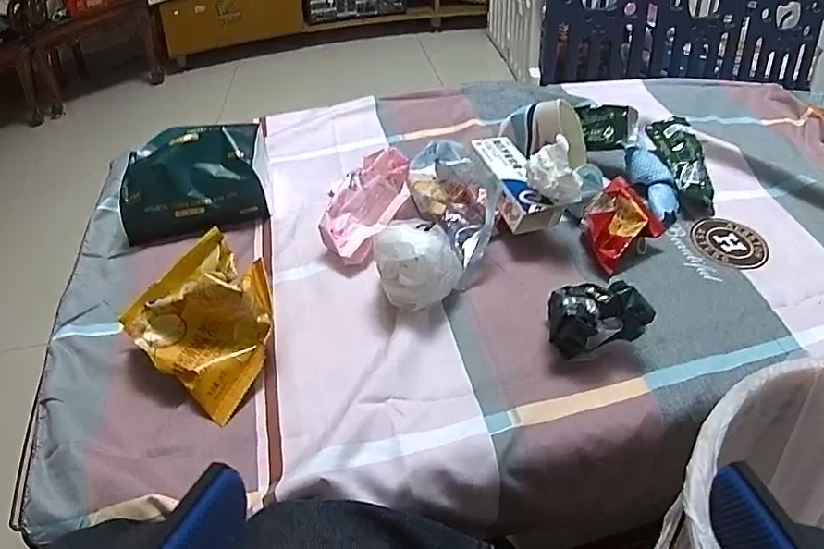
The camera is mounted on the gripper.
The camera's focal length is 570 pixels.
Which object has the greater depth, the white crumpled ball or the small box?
small box
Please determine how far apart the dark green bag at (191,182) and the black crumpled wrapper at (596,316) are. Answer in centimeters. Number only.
39.8
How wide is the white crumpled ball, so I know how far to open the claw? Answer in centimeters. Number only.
6.4
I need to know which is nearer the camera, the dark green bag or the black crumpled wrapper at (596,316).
black crumpled wrapper
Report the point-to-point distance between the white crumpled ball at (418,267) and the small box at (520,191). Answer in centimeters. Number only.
13.9
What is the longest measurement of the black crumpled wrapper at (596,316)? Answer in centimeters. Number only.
7.5
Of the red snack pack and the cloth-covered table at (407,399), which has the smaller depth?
cloth-covered table
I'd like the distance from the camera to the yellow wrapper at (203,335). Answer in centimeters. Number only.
39.2
